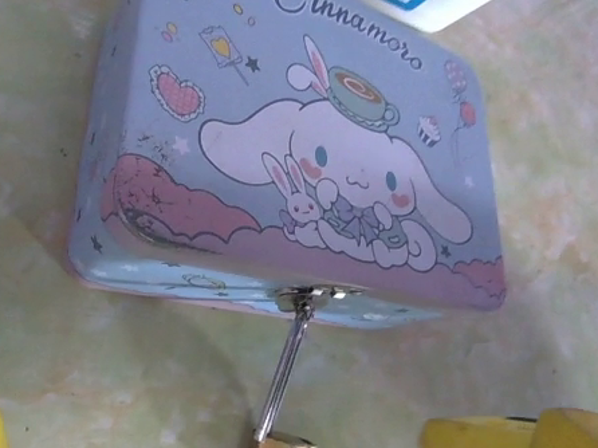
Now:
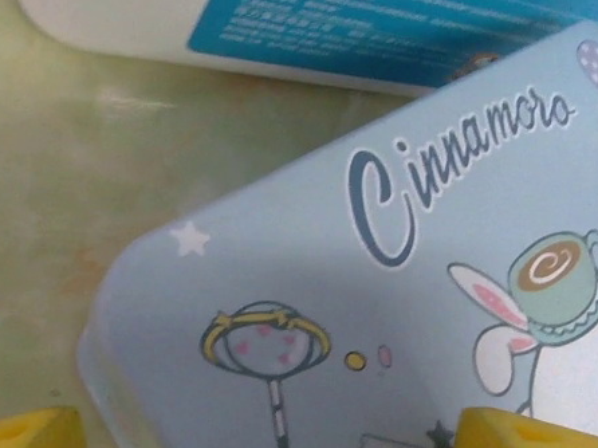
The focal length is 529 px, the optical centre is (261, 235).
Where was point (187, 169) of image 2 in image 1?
out of view
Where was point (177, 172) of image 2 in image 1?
out of view
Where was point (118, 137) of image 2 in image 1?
out of view
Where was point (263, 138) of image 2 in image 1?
out of view
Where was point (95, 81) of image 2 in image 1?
out of view
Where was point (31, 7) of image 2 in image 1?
out of view
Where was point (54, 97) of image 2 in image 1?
out of view
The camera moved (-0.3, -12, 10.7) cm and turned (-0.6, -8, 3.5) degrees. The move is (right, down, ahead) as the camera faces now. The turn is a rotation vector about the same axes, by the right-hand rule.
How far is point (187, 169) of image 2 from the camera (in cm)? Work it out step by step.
Same point in image 1: out of view, so can't triangulate
Depth ≈ 16.7 cm
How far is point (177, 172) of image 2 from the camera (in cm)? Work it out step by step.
Same point in image 1: out of view, so can't triangulate
Depth ≈ 16.5 cm
